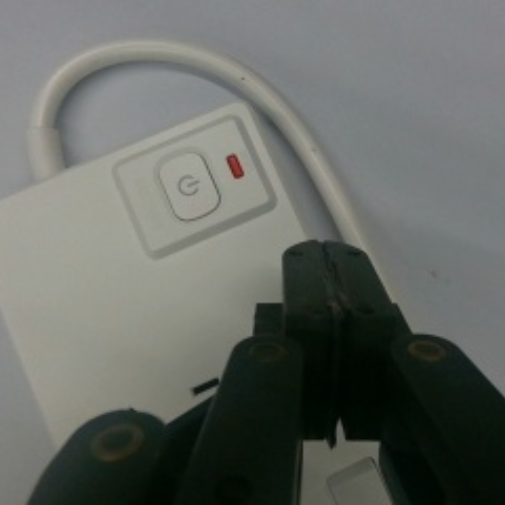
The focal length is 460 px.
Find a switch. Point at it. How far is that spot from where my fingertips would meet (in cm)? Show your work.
Where the fingertips would meet: at (317, 278), depth: about 11.2 cm
Switch: at (184, 173), depth: about 12.4 cm
Forward = object depth - fingertip depth = 12.4 - 11.2 = 1.2 cm
Right of the fingertips: about -3.5 cm
Down from the fingertips: about -2.8 cm
Straight-line distance = sqrt(forward^2 + right^2 + down^2) = sqrt(1.2^2 + (-3.5)^2 + (-2.8)^2) = 4.6 cm
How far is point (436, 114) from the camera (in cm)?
15.5
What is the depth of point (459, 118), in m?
0.155
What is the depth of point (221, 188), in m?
0.124
